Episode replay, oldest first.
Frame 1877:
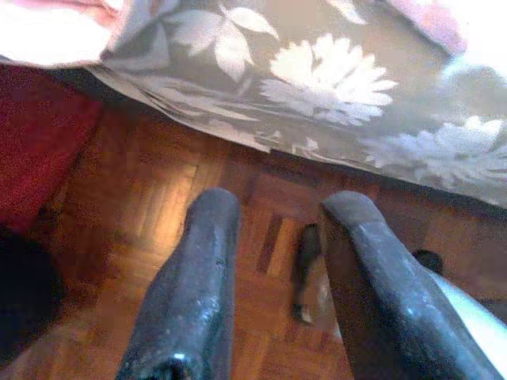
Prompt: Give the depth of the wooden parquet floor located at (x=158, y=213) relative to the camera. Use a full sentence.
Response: The wooden parquet floor located at (x=158, y=213) appears at a camera distance of 65.5 centimeters.

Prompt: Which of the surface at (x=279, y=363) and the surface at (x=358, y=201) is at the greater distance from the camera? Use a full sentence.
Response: When the surface at (x=279, y=363) and the surface at (x=358, y=201) are compared by camera distance, the farther is the surface at (x=279, y=363).

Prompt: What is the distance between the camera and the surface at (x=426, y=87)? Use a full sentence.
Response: The camera is separated from the surface at (x=426, y=87) by 24.5 centimeters.

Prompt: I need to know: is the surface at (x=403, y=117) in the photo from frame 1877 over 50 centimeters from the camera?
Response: no

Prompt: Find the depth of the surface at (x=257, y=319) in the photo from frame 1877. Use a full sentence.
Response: The camera sees the surface at (x=257, y=319) in the photo from frame 1877 at a depth of 66.1 centimeters.

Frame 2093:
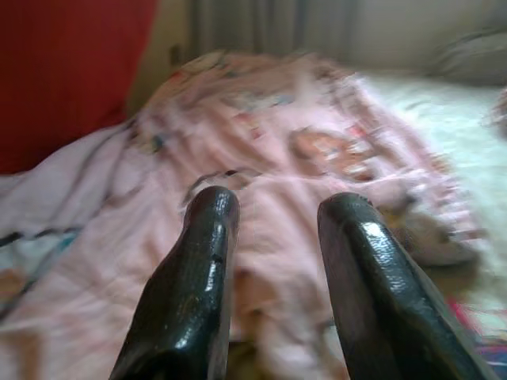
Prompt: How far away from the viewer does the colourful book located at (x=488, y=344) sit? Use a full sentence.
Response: The colourful book located at (x=488, y=344) sits 34.0 centimeters from the camera.

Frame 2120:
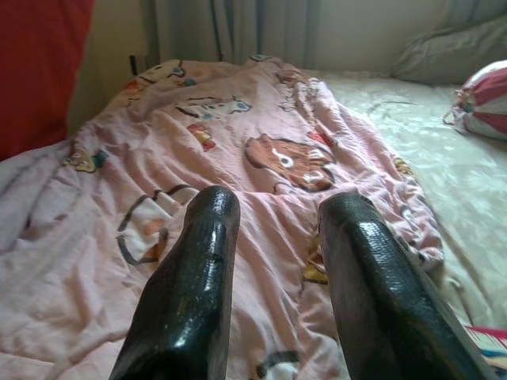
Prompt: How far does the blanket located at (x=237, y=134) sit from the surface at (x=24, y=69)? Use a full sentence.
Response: Between the surface at (x=24, y=69) and the blanket located at (x=237, y=134), the distance is 39.7 centimeters.

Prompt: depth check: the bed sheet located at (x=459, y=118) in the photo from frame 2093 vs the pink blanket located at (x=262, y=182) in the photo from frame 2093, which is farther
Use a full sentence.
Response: Of the bed sheet located at (x=459, y=118) in the photo from frame 2093 and the pink blanket located at (x=262, y=182) in the photo from frame 2093, the one with the larger depth is the bed sheet.

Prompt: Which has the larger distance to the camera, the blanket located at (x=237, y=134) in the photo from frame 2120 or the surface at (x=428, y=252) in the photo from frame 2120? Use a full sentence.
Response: Of the blanket located at (x=237, y=134) in the photo from frame 2120 and the surface at (x=428, y=252) in the photo from frame 2120, the one sitting further away is the blanket located at (x=237, y=134) in the photo from frame 2120.

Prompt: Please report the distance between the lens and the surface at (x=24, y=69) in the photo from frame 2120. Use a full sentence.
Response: Measured from the camera, the surface at (x=24, y=69) in the photo from frame 2120 is 47.6 centimeters away.

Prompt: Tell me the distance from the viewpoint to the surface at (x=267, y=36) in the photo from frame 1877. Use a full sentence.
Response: The surface at (x=267, y=36) in the photo from frame 1877 appears at a camera distance of 24.5 centimeters.

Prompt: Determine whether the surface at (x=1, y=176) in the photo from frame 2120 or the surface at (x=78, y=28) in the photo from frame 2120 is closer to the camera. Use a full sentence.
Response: Of the surface at (x=78, y=28) in the photo from frame 2120 and the surface at (x=1, y=176) in the photo from frame 2120, the one nearer the lens is the surface at (x=1, y=176) in the photo from frame 2120.

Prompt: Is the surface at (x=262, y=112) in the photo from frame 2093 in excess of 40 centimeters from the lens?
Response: yes

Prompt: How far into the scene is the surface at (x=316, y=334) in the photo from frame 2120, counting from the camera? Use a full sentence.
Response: The depth of the surface at (x=316, y=334) in the photo from frame 2120 is 31.0 centimeters.

